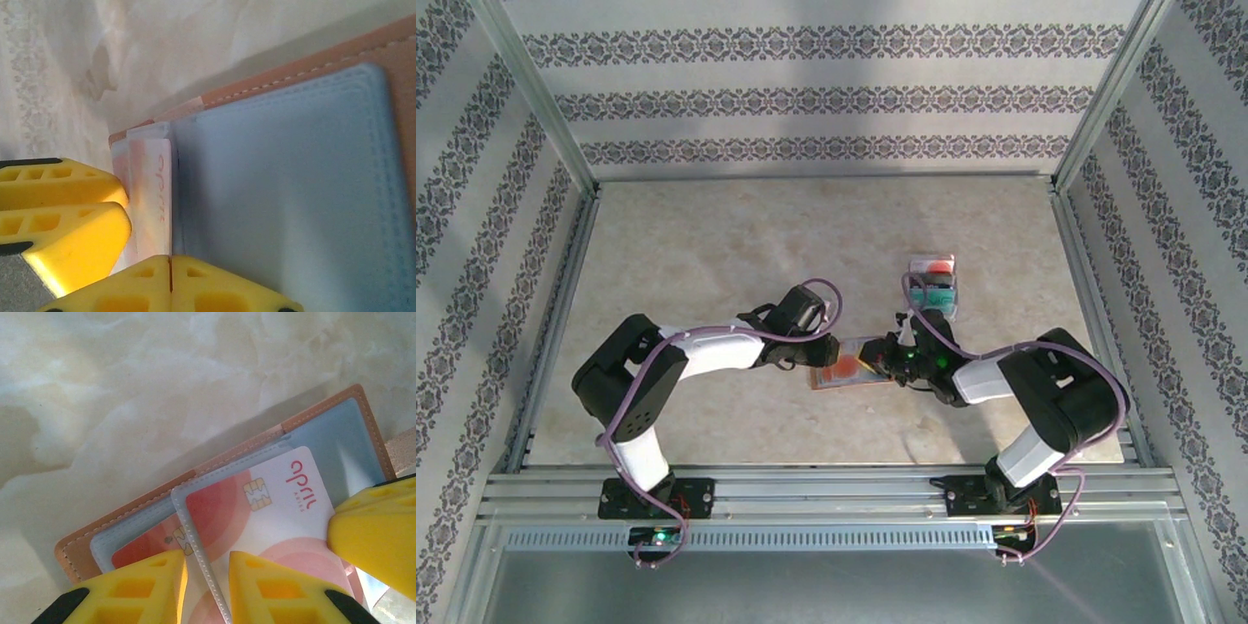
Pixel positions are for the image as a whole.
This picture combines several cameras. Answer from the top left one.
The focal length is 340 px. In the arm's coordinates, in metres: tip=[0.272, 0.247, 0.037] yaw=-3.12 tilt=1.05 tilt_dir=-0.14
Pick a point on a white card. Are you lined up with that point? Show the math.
White card: at (154, 185)
Where the gripper would land if it went straight down: (212, 256)
Offset right in the image: about -0.025 m
Offset up in the image: about 0.015 m
Image right, in the arm's axes = (cos(yaw), sin(yaw)) = (cos(-3.12), sin(-3.12)) = (-1.000, -0.022)
Image up, in the arm's axes = (-sin(yaw), cos(yaw)) = (0.022, -1.000)
Move = offset right * image right + offset up * image up = -0.025 * (-1.000, -0.022) + 0.015 * (0.022, -1.000) = (0.025, -0.014) m
New position = tip + move = (0.272, 0.247) + (0.025, -0.014) = (0.297, 0.233) m
Distance to move = sqrt(0.025^2 + (-0.014)^2) = 0.029 m
Lined up (within 0.02 m)? 0.029 >= 0.02, so no
